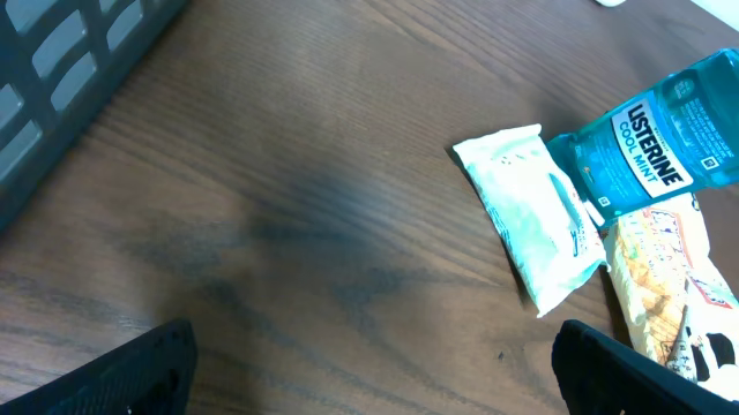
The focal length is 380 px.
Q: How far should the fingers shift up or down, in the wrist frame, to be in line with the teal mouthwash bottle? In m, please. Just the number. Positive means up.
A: 0.006
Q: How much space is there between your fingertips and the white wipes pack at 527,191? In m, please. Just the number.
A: 0.183
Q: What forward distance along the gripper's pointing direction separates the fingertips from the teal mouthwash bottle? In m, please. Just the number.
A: 0.145
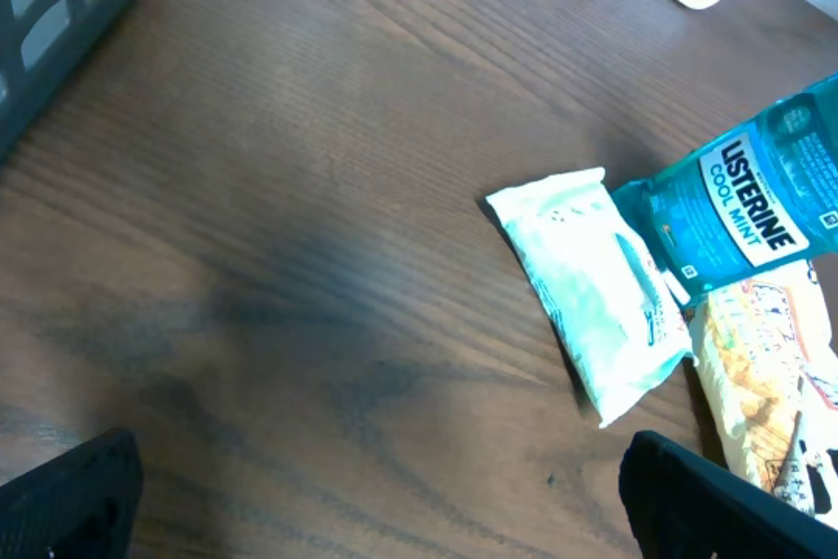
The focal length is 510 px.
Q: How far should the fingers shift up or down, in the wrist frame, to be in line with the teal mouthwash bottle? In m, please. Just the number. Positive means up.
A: 0.006
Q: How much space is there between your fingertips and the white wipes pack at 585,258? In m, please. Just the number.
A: 0.183
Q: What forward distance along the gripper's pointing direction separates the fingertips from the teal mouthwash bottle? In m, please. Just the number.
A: 0.145
